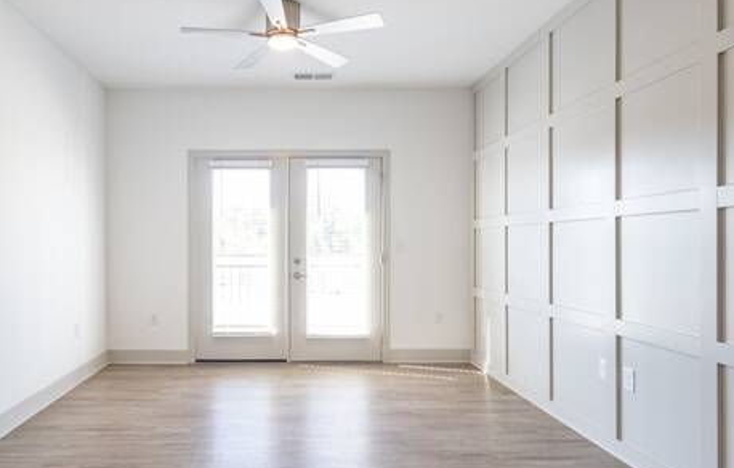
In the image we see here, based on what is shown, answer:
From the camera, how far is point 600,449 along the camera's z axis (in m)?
3.62

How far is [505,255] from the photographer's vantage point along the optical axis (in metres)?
5.28

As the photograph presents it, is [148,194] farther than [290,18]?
Yes

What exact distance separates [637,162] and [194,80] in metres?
4.18

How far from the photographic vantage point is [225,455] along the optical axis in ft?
11.2

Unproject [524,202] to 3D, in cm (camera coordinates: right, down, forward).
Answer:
(125, -25, 489)

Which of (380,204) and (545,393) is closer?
(545,393)

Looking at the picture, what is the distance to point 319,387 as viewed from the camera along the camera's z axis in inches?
203

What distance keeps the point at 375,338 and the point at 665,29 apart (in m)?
4.09

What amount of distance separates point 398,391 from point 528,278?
141cm

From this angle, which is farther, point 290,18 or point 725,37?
point 290,18

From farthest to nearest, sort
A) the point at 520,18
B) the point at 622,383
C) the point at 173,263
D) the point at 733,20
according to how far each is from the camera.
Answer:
the point at 173,263, the point at 520,18, the point at 622,383, the point at 733,20

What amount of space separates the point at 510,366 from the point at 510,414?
33.6 inches

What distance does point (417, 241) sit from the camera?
630 centimetres

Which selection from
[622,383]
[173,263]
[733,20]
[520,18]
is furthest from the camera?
[173,263]

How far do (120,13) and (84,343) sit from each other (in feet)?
9.59

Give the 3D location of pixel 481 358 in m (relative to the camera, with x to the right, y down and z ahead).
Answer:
(1.11, 1.22, 5.93)

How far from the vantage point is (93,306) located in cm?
562

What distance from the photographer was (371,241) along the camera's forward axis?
20.7 feet

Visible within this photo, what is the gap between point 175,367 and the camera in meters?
5.90

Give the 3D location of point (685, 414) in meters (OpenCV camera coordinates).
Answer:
(1.49, 0.85, 2.89)

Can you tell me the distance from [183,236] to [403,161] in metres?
2.39

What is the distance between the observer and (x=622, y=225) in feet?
11.3
